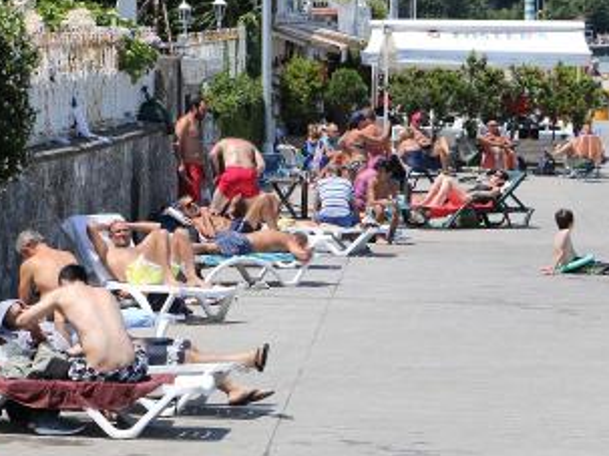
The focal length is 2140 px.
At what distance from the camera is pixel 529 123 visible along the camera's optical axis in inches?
1664

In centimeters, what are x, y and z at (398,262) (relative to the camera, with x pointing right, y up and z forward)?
(101, -36, 2277)

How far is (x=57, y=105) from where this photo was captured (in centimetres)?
2076

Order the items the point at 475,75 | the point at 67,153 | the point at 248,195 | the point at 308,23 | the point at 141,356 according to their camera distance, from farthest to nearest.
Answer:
the point at 308,23, the point at 475,75, the point at 248,195, the point at 67,153, the point at 141,356

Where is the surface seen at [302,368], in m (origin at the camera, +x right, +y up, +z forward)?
(-0.01, -0.95, 14.41)

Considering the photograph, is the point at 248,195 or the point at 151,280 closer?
the point at 151,280

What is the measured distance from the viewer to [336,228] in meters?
23.6

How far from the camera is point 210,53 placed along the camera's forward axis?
36279 mm

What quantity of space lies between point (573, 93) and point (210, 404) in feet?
98.6

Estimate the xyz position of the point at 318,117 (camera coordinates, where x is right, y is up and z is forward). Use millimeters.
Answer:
(314, 2465, 47589)

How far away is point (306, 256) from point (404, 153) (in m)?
12.1

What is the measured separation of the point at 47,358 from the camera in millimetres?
11389

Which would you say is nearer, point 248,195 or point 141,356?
point 141,356

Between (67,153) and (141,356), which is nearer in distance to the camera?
(141,356)

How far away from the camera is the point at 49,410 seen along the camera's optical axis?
11363 millimetres

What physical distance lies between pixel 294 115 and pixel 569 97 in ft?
23.9

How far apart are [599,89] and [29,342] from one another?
1233 inches

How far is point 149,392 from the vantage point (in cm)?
1140

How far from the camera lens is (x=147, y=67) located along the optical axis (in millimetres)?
26575

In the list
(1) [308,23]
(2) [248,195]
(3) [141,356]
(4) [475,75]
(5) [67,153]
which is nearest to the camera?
(3) [141,356]

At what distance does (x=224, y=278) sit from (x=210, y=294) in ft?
13.5

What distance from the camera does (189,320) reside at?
16918mm

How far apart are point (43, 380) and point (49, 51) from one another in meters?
9.80
